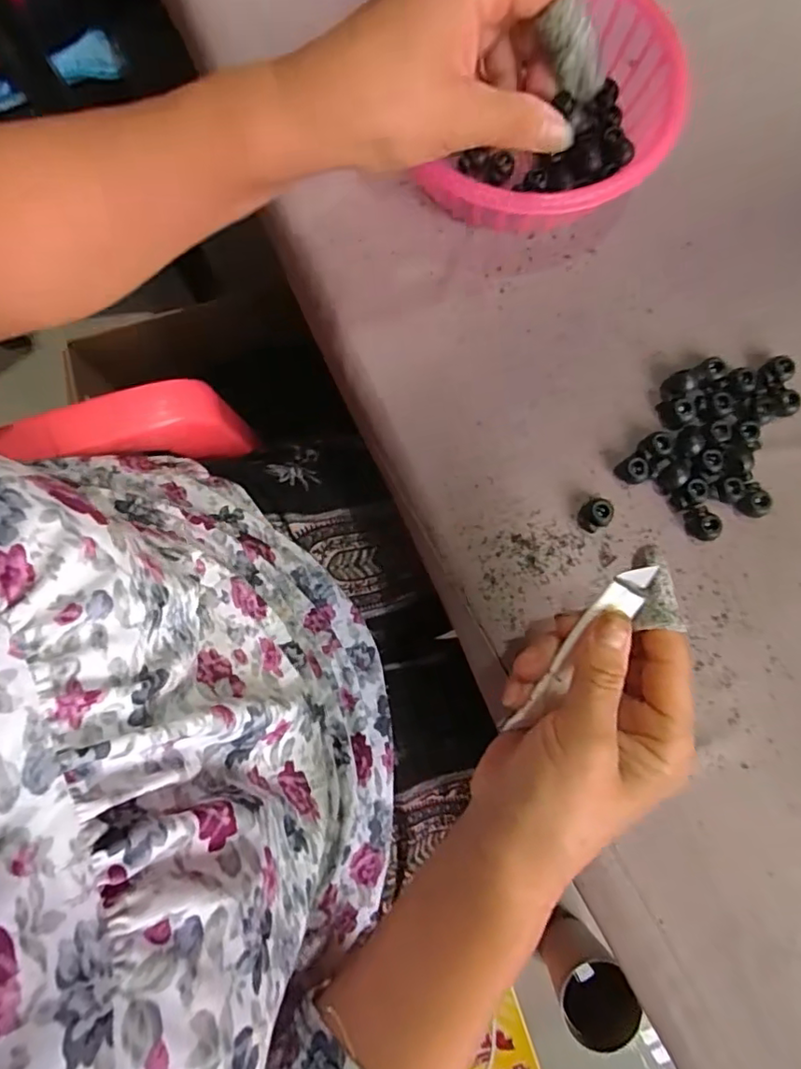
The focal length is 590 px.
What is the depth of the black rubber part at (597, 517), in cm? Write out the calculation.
Endpoints: (576, 515), (614, 515)
True span ≈ 2.1 cm
Apparent span = 614 - 576 = 38 px
Depth = focal length × true span / apparent span = 590 × 2.1 / 38 = 32.6 cm
